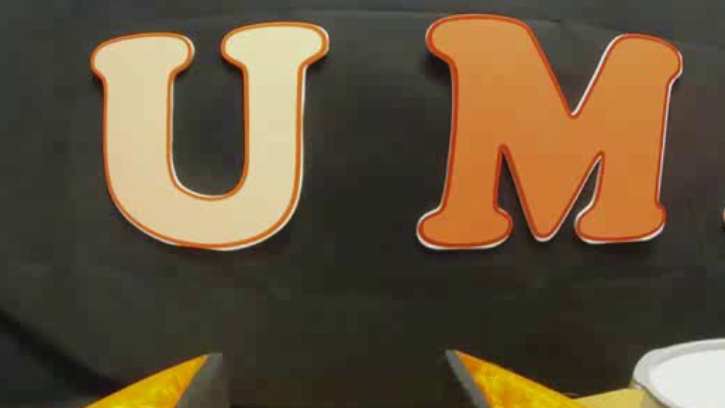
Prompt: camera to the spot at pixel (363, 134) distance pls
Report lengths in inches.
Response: 20.1

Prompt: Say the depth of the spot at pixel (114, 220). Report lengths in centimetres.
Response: 52.4

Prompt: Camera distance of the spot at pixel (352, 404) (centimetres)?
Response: 59.5

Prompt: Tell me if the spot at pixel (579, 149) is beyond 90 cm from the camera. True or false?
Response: False.

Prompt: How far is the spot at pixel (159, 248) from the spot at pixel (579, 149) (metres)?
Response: 0.546

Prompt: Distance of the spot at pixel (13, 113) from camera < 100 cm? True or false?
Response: True.

